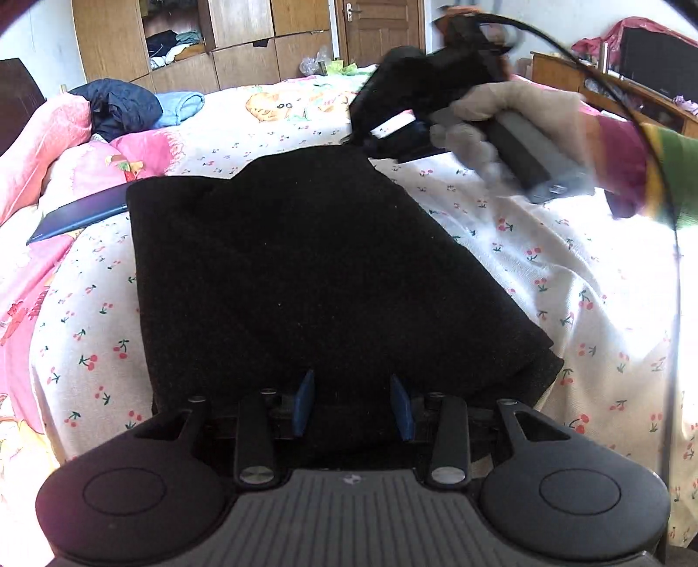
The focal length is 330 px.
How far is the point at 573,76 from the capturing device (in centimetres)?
106.1

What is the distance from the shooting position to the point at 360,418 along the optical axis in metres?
0.13

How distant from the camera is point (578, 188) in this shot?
15.4cm

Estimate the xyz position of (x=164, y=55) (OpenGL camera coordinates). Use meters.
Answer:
(-1.227, 1.632, -1.392)

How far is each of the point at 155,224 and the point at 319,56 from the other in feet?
7.19

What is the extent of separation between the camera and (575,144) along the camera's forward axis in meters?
0.14

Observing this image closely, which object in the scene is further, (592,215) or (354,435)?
(592,215)

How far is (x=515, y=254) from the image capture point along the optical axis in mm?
237

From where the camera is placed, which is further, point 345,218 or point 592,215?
point 592,215

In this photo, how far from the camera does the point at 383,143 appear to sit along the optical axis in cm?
26.9

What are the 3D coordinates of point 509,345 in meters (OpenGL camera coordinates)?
(0.080, -0.022, -0.148)

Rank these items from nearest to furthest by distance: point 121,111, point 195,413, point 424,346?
point 195,413 < point 424,346 < point 121,111

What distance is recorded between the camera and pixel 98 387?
0.514ft

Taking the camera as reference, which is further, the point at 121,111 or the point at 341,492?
the point at 121,111

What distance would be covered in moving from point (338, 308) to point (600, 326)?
0.17 metres

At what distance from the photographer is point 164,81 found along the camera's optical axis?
1449mm

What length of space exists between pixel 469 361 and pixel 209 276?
5.18 inches

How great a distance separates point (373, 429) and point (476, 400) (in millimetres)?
47

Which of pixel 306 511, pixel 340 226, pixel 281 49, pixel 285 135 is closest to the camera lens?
pixel 306 511

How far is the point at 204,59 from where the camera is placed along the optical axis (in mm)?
1469

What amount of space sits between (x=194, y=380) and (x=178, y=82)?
2.25 metres

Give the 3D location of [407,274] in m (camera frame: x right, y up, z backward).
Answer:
(0.030, 0.015, -0.171)

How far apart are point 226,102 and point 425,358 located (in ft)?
2.77
